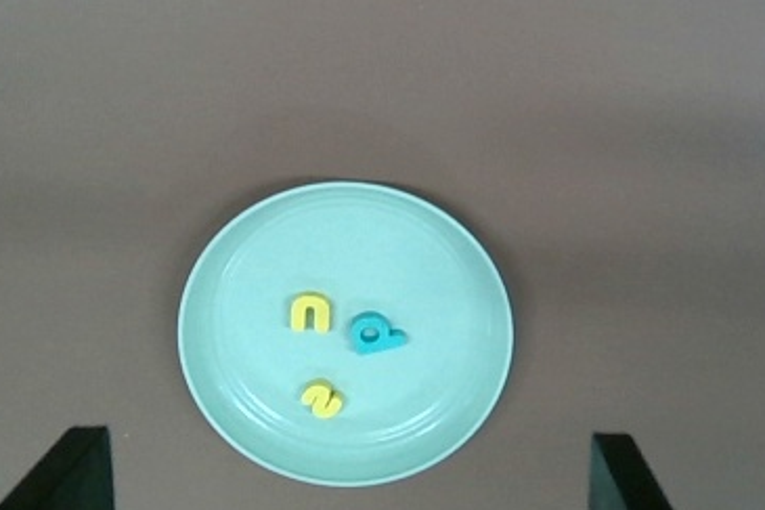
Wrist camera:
(1) The blue plate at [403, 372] — how far ahead of the fingertips along the approach axis?
Solution: 332 millimetres
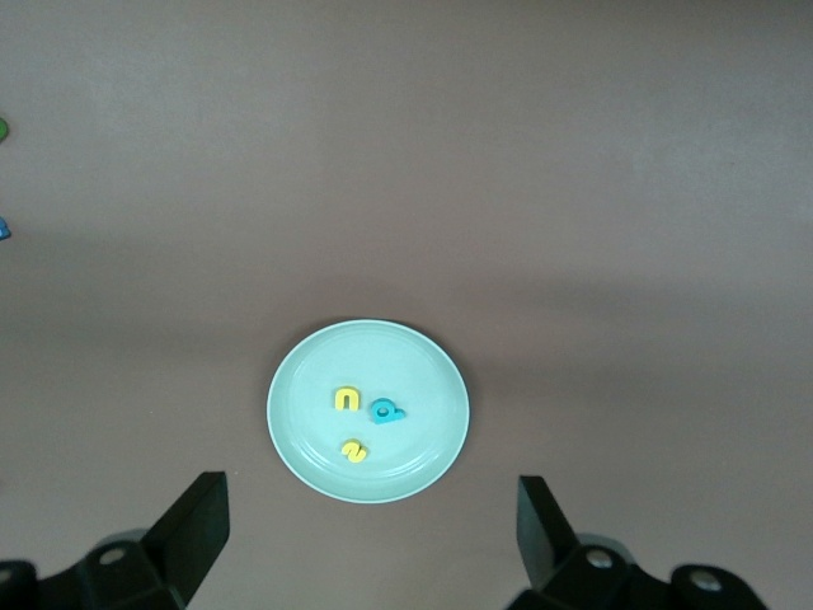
(2) The blue plate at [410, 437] — how far ahead of the fingertips along the approach axis?
Solution: 335 millimetres
